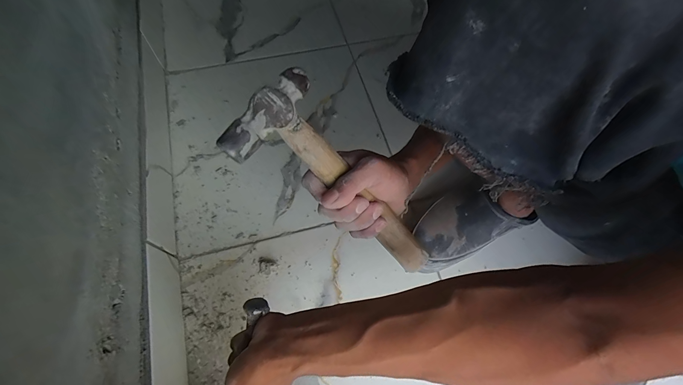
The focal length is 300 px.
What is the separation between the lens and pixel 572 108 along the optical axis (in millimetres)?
133

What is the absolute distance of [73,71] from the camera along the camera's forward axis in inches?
12.44

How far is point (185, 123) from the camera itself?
0.59m

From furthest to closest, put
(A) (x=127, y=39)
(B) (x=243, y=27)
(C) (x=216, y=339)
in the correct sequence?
(B) (x=243, y=27) → (A) (x=127, y=39) → (C) (x=216, y=339)

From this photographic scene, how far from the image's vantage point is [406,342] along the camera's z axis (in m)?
0.23

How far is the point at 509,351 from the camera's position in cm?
20.8

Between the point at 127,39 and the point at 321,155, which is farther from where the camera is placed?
the point at 127,39

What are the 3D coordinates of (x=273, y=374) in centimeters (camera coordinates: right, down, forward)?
(-5.8, 15.4, 25.7)

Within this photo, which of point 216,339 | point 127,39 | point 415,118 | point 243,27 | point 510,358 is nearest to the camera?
point 415,118

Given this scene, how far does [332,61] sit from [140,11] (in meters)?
0.37

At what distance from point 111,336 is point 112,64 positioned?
13.64 inches

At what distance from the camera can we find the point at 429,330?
230 mm

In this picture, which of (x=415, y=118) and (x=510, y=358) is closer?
(x=415, y=118)

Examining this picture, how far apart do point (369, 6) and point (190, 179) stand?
59.9 centimetres

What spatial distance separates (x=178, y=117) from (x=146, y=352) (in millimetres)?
422

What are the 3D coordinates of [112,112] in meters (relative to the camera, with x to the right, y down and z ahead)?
(-0.288, -0.101, 0.381)

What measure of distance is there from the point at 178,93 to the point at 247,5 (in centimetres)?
33.6

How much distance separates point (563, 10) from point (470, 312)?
0.20 m

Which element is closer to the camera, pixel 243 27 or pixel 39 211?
pixel 39 211

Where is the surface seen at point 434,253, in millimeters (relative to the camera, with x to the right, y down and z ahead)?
(137, 90, 448)

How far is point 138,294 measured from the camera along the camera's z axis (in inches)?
13.52

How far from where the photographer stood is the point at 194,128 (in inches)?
23.00

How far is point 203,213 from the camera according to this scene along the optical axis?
51.1cm
